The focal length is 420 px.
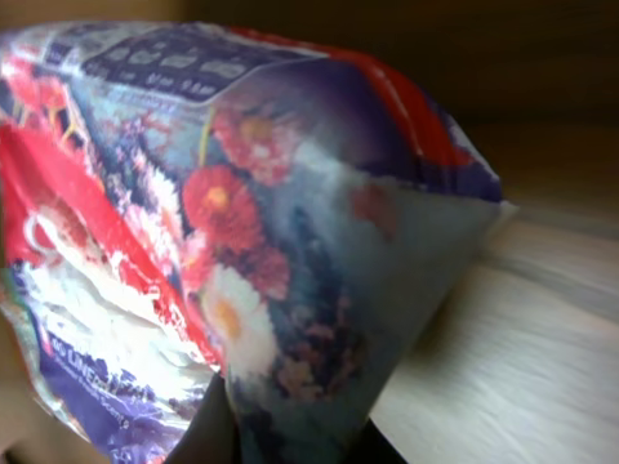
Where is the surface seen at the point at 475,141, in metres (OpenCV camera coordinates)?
(0.042, -0.023, 0.112)

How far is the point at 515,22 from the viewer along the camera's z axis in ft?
0.329

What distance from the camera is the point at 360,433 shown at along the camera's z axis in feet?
0.213

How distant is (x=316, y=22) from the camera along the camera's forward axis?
0.125 metres

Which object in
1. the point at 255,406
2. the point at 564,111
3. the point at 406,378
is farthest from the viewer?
the point at 406,378

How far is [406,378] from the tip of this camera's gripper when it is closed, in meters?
0.068

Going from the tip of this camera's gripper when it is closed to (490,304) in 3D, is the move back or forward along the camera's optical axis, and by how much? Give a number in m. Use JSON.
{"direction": "forward", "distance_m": 0.028}

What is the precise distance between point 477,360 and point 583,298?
1.35 inches

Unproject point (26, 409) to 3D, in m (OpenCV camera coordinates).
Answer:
(-0.305, 0.192, 0.421)

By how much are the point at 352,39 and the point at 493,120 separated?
4.5cm

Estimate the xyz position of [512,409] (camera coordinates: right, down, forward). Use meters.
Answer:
(0.059, 0.052, 0.128)

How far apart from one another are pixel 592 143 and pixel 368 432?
83mm

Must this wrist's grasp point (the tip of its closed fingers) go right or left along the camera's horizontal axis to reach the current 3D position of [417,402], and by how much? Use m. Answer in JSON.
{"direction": "right", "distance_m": 0.046}

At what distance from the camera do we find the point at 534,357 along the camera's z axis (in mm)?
121

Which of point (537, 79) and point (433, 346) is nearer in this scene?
point (537, 79)

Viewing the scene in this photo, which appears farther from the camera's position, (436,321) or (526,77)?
(436,321)

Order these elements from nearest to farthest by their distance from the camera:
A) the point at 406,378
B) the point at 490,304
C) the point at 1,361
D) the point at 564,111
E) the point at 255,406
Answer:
the point at 255,406
the point at 564,111
the point at 490,304
the point at 406,378
the point at 1,361

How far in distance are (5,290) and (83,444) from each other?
16.6 cm

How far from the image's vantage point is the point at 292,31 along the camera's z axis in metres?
0.130

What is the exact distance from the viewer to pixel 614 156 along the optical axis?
0.323 feet

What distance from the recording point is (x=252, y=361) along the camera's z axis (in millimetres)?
70

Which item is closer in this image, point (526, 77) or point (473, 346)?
point (526, 77)

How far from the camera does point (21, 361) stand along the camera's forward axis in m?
0.383

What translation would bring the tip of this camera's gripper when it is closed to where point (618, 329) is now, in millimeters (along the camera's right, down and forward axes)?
(84, -11, 14)

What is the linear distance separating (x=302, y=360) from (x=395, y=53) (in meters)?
0.088

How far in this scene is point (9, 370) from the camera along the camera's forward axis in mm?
415
